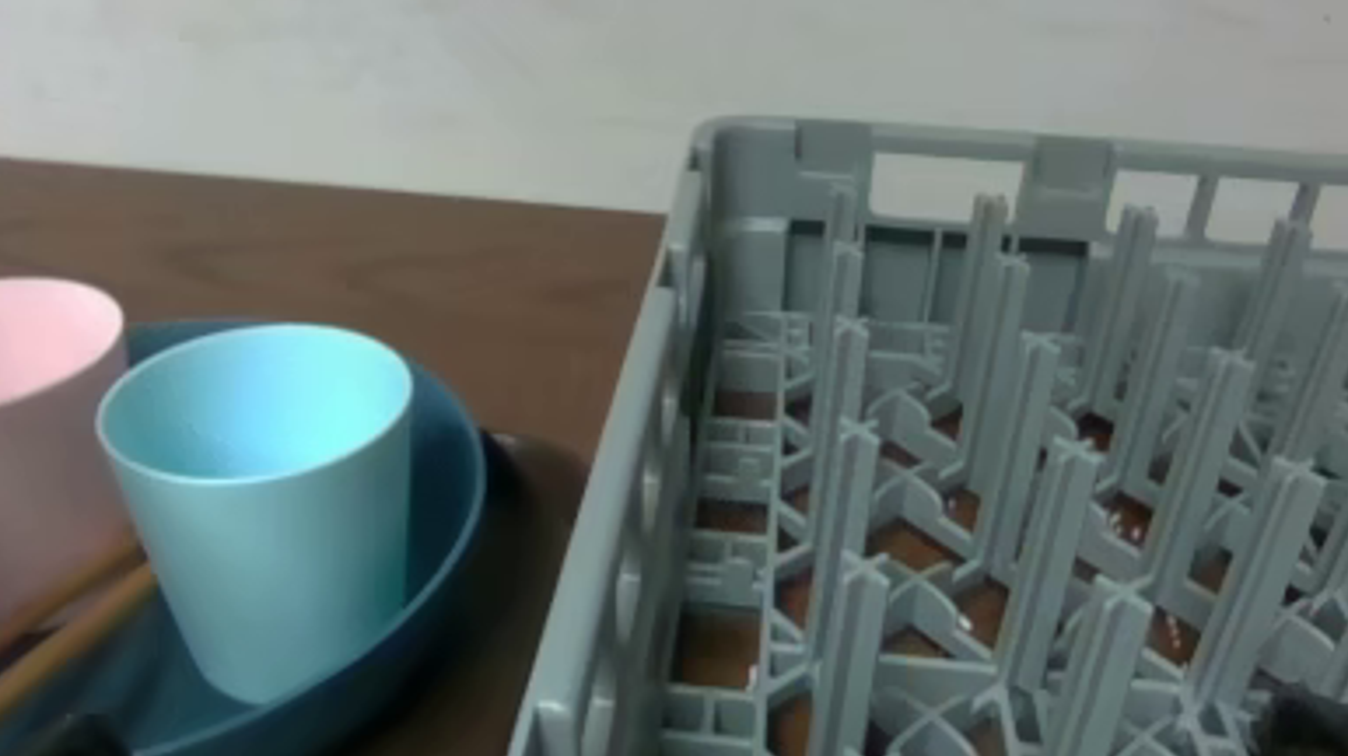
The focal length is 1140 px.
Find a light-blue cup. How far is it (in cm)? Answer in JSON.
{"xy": [257, 421], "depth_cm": 31.4}
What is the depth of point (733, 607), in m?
0.345
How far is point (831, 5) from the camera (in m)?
0.549
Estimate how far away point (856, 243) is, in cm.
45.5
